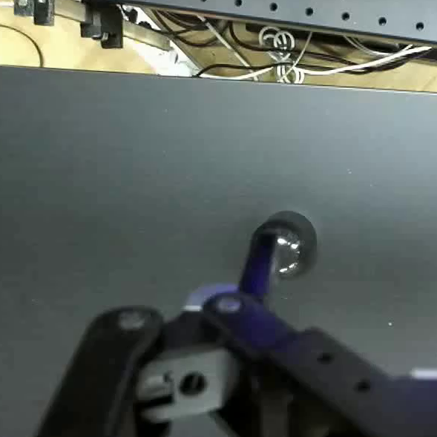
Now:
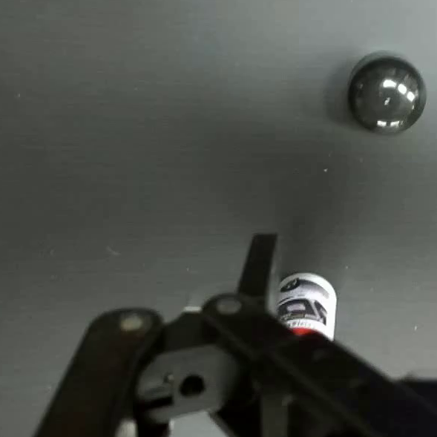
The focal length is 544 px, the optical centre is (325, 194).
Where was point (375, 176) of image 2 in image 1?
[298, 309]
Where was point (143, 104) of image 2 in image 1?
[113, 288]
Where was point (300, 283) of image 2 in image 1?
hidden
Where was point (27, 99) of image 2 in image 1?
[33, 302]
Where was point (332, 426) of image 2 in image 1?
on the gripper
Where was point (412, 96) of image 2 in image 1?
[290, 245]
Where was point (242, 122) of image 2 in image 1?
[187, 286]
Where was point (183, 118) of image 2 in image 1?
[144, 293]
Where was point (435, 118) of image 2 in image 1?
[330, 253]
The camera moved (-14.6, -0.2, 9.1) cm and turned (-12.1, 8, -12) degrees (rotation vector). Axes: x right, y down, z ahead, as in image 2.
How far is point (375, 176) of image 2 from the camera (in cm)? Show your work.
In image 1: (298, 309)
Lens distortion: small
Without the rotation = (298, 309) rotated by (12.1, -8, 12) degrees = (211, 178)
Disparity in x = 211 − 375 = -164 px
Pixels from centre = 211 − 325 = -114 px
Depth = (focal length × move right − pixels from centre × move ahead) / disparity = (544 × (-14.6) − (-114) × 9.1) / (-164) = (-7942.4 − (-1037.4)) / (-164) = -6905 / (-164) = 42.1 cm
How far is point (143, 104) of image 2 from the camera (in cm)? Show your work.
In image 1: (113, 288)
Lens distortion: small
Without the rotation = (113, 288) rotated by (12.1, -8, 12) degrees = (18, 118)
Disparity in x = 18 − 143 = -125 px
Pixels from centre = 18 − 325 = -307 px
Depth = (focal length × move right − pixels from centre × move ahead) / disparity = (544 × (-14.6) − (-307) × 9.1) / (-125) = (-7942.4 − (-2793.7)) / (-125) = -5148.7 / (-125) = 41.2 cm
